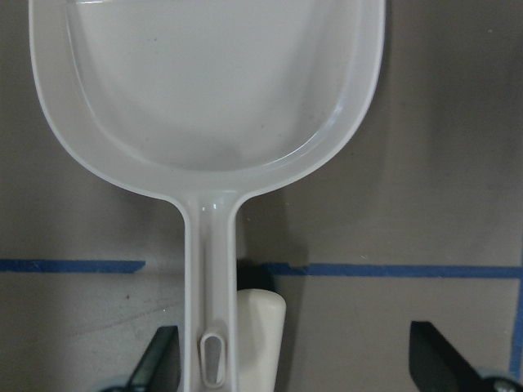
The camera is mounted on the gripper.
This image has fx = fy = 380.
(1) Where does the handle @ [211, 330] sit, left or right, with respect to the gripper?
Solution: Left
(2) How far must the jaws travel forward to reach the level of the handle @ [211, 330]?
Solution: About 0.066 meters
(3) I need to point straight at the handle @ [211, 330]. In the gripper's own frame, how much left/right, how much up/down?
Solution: Left by 0.043 meters; down by 0.031 meters
